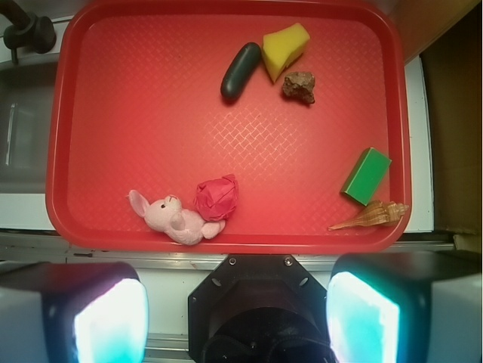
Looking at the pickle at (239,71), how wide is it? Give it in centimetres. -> About 2.7 centimetres.
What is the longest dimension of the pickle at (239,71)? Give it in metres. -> Roughly 0.074 metres at its longest.
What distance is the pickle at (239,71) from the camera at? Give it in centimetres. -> It's roughly 27.4 centimetres from the lens.
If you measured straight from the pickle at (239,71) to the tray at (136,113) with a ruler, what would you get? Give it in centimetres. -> About 12.8 centimetres.
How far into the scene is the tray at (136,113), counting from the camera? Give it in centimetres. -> Its depth is about 28.9 centimetres.
